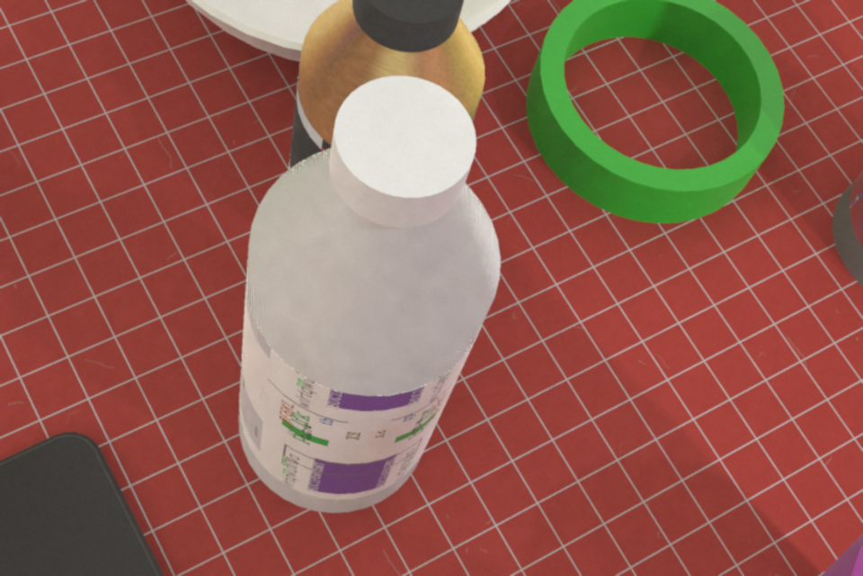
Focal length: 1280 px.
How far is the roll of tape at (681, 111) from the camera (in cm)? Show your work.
Actual size ≈ 9.5 cm
Edges: (527, 111), (783, 111)
Apparent size = 783 − 527 = 256 px
Distance = focal length × actual size ÷ apparent size = 1280 × 9.5 ÷ 256 = 47.5 cm
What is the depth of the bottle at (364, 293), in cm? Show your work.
Actual size ≈ 6.0 cm
Edges: (249, 240), (473, 344)
Apparent size = √((473 − 249)² + (344 − 240)²) = 247 px
Distance = focal length × actual size ÷ apparent size = 1280 × 6.0 ÷ 247 = 31.1 cm
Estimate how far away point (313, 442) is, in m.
0.355
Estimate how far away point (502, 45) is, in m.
0.503
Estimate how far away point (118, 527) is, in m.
0.391
